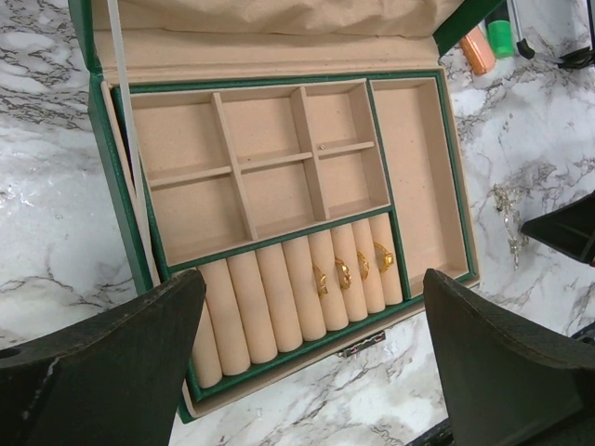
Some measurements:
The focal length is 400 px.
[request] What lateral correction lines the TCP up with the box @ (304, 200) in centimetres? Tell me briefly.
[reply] Estimate: 0.9 centimeters left.
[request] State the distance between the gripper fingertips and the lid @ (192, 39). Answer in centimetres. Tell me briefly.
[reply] Around 13.8 centimeters, I'd say.
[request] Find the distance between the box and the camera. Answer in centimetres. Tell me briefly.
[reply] It's roughly 24.8 centimeters from the lens.
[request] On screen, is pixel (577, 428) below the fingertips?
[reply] Yes.
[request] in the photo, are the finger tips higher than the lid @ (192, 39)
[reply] No.
